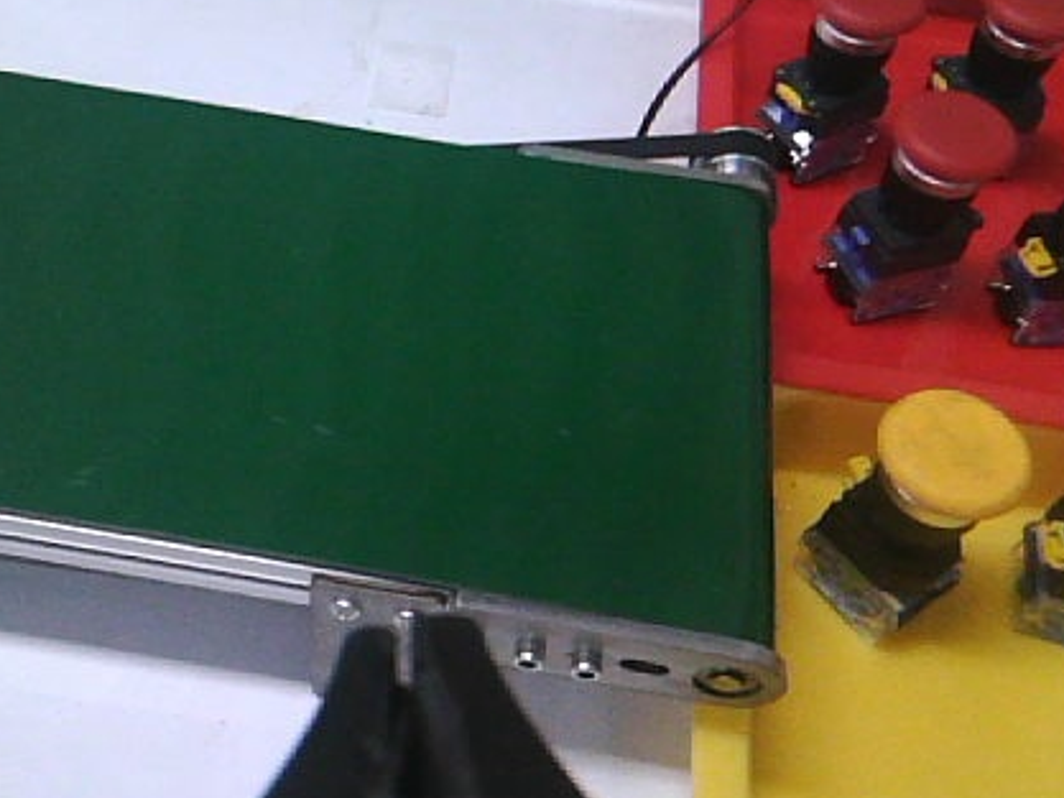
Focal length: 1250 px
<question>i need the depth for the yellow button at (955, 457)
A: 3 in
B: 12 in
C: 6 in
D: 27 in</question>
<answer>B</answer>
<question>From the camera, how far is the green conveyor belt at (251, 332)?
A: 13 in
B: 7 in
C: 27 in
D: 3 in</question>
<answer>A</answer>
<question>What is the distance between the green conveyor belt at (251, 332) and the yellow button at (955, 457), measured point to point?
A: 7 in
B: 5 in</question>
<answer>A</answer>
